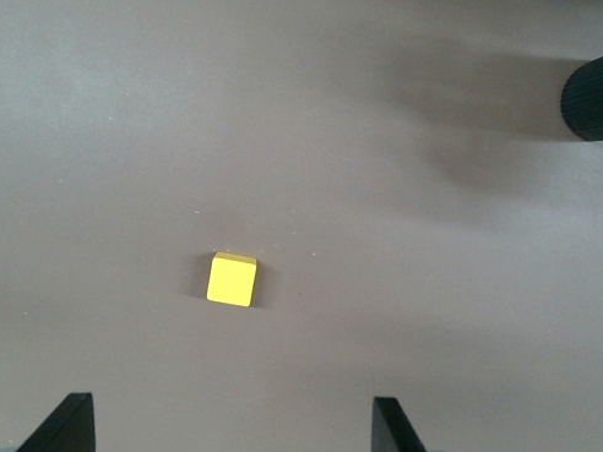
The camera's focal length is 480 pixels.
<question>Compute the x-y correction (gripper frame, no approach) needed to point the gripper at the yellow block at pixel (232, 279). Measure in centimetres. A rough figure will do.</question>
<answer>The gripper should go 3 centimetres to the left and 3 centimetres down.</answer>
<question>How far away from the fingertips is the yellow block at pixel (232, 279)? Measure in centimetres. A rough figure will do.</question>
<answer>Around 37 centimetres, I'd say.</answer>
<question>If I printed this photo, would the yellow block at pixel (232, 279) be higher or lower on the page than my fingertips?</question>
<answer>The yellow block at pixel (232, 279) is higher in the photo.</answer>
